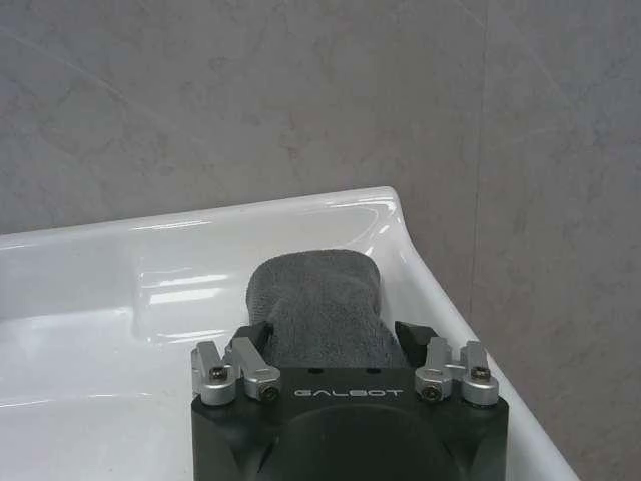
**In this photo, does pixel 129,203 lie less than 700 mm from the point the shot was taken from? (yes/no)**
Yes.

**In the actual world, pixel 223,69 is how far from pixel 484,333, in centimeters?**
Approximately 35.2 cm.

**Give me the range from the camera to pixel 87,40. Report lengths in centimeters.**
Approximately 27.0 cm.

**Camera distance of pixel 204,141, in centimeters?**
Approximately 30.5 cm.

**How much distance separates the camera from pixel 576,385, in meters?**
Approximately 0.450 m.

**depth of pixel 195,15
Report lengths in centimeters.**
Approximately 26.9 cm.

